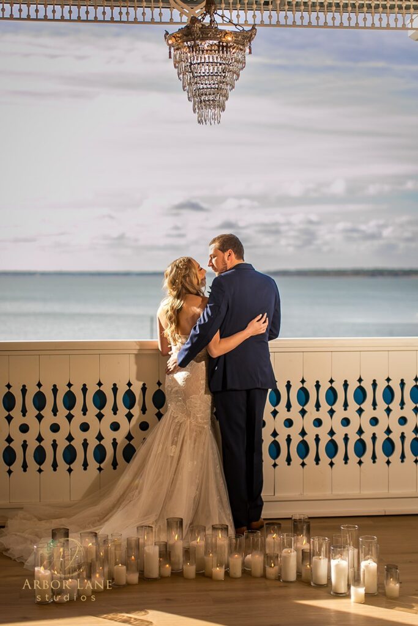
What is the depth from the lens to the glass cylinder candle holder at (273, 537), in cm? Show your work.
Edge pixels: (272, 521), (272, 553)
True size parallel to the image plane: about 14.4 cm
Size in pixels = 553 - 521 = 32 px
Focal length: about 780 px
Depth = focal length * true size / size in pixels = 780 * 14.4 / 32 = 351.0 cm
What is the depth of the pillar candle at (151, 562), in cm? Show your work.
Edge pixels: (151, 545), (151, 579)
True size parallel to the image plane: about 15.2 cm
Size in pixels = 579 - 545 = 34 px
Depth = focal length * true size / size in pixels = 780 * 15.2 / 34 = 348.7 cm
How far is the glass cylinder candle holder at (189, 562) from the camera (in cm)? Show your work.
Edge pixels: (189, 545), (189, 579)
True size parallel to the image plane: about 15.2 cm
Size in pixels = 579 - 545 = 34 px
Depth = focal length * true size / size in pixels = 780 * 15.2 / 34 = 348.7 cm
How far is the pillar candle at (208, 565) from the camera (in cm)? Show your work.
Edge pixels: (208, 553), (208, 576)
True size parallel to the image plane: about 10.4 cm
Size in pixels = 576 - 553 = 23 px
Depth = focal length * true size / size in pixels = 780 * 10.4 / 23 = 352.7 cm
